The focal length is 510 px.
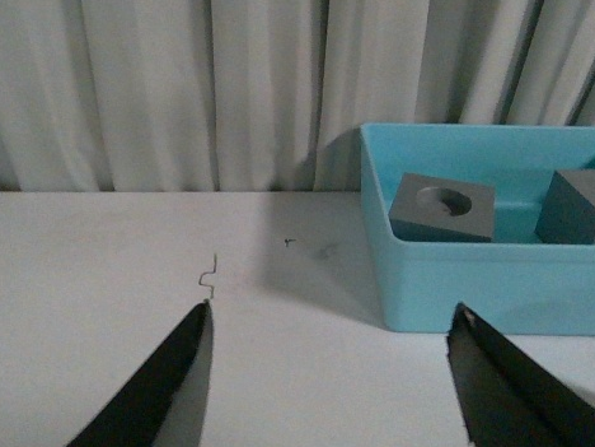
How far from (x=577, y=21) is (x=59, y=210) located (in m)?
0.619

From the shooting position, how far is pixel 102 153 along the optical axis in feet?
1.991

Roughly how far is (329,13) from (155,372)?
1.632 ft

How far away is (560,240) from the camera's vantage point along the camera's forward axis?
0.536 m

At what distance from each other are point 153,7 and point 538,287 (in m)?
0.443

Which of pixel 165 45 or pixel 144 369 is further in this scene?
pixel 165 45

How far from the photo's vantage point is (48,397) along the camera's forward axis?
1.284 ft

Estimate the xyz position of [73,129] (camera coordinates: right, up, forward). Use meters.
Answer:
(-0.263, 0.110, 0.577)

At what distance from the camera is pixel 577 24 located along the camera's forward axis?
0.536 m

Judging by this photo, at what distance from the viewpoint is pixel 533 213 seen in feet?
2.037

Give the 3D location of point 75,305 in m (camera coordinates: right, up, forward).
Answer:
(-0.210, -0.077, 0.474)

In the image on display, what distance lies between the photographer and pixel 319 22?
526mm

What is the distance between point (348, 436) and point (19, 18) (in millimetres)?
494

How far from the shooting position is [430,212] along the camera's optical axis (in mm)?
464

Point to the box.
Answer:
[504, 284]

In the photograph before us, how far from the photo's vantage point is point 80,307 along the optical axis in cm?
47.1

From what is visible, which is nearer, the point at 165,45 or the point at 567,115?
the point at 165,45

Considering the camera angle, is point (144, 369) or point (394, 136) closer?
point (144, 369)
